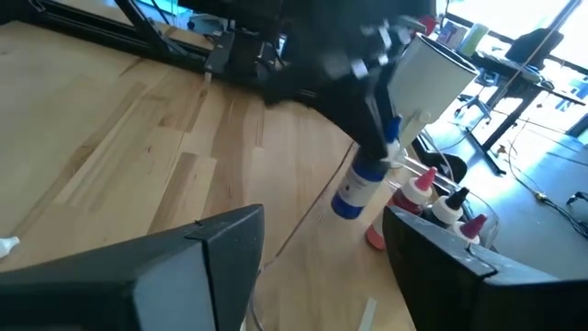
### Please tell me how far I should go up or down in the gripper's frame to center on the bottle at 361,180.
Move 5.4 cm down.

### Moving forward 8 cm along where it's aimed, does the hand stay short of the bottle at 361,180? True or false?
true

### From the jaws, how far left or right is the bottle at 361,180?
Roughly 4.7 cm to the right.

